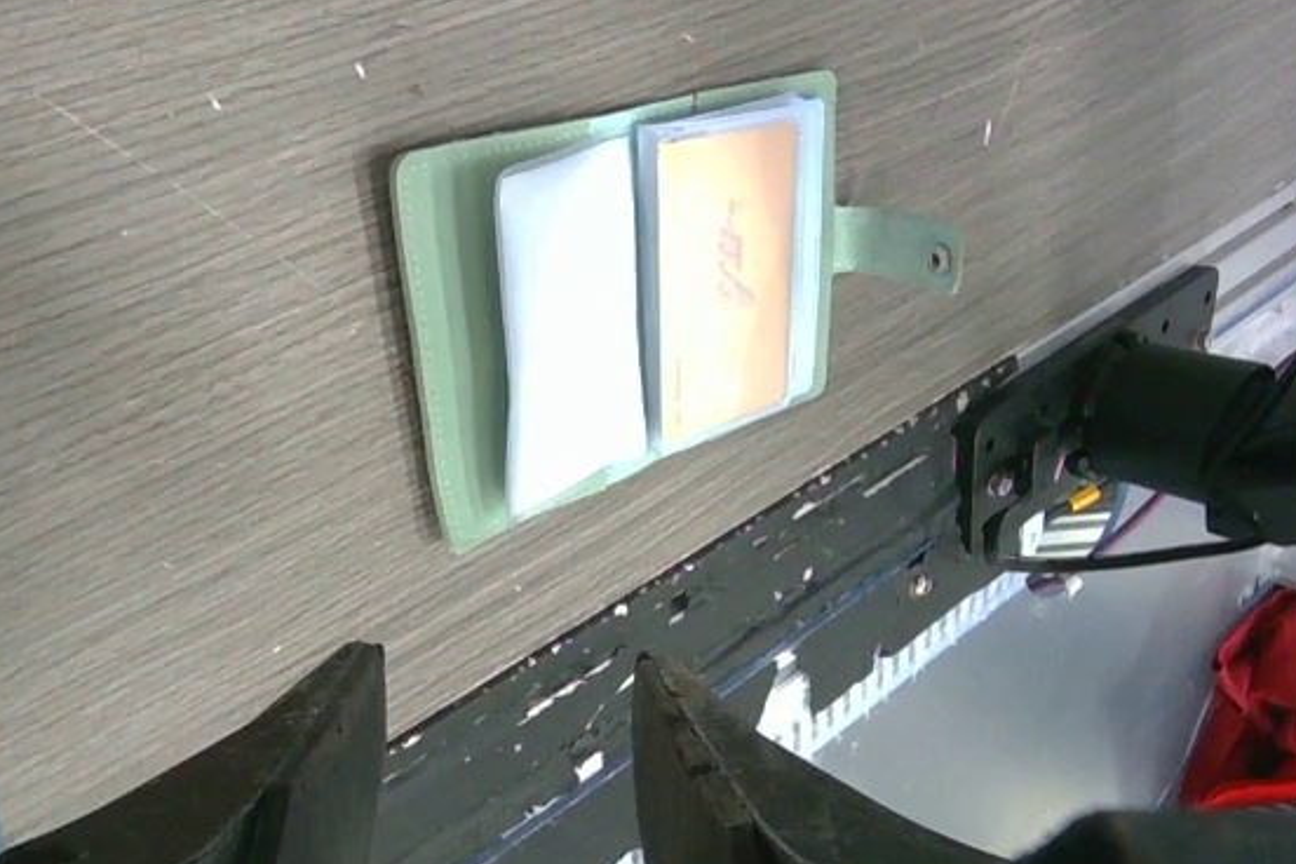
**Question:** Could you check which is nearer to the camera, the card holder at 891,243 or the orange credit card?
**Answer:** orange credit card

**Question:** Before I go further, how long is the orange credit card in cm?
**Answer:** 8.5

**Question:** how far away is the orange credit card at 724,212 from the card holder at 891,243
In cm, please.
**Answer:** 7.8

